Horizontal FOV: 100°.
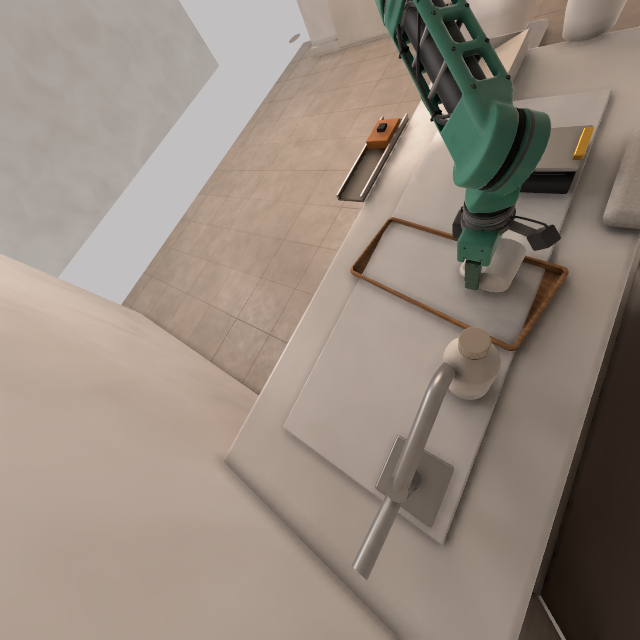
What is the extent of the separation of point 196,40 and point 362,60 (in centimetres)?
349.7

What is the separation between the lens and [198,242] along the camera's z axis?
104.51 inches

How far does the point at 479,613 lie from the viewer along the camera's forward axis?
1.191ft

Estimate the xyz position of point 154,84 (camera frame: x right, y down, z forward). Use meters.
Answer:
(-2.536, -3.608, 4.104)

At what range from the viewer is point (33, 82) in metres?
3.219

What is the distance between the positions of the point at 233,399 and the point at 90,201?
4550 millimetres

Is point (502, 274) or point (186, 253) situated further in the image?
point (186, 253)

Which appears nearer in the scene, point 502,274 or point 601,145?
point 502,274

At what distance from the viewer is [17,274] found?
142.1 cm

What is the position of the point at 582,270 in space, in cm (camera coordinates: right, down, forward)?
(46.1, -8.7, 47.1)

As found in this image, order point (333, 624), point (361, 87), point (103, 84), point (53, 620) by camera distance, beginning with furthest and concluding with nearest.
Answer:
point (103, 84) > point (361, 87) > point (333, 624) > point (53, 620)

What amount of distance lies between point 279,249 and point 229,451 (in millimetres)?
1711

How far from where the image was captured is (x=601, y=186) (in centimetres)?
51.2

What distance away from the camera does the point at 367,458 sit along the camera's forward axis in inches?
19.24

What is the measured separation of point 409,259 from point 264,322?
1388mm

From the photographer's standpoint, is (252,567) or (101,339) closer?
(252,567)

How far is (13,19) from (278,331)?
15.747ft

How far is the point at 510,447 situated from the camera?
1.370 ft

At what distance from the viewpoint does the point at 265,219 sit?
2.336 metres

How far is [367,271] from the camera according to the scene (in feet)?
2.138

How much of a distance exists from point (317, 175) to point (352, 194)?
1.725 m

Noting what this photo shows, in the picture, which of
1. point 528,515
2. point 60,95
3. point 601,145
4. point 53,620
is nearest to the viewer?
point 53,620

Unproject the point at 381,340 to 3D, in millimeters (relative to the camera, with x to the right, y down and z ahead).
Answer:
(130, 43, 567)
